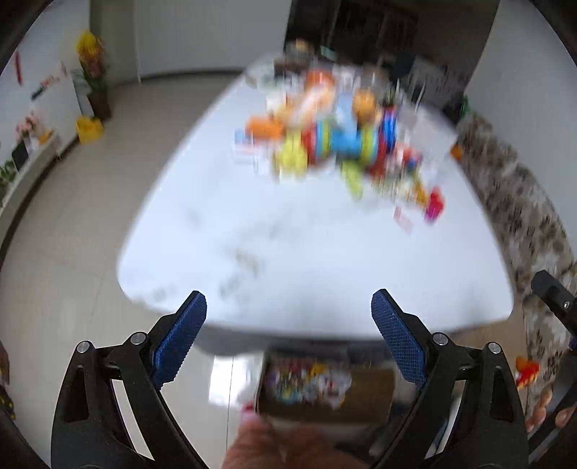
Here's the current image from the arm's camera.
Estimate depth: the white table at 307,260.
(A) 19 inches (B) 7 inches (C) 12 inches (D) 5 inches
(C)
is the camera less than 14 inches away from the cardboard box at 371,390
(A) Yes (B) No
(B)
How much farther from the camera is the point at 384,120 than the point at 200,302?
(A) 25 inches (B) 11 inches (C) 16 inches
(B)
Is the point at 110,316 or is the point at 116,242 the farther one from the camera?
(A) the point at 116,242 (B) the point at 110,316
(A)
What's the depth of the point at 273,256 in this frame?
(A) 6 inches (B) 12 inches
(B)
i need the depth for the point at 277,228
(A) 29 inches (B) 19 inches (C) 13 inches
(C)
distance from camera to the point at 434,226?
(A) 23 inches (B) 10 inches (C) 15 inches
(C)
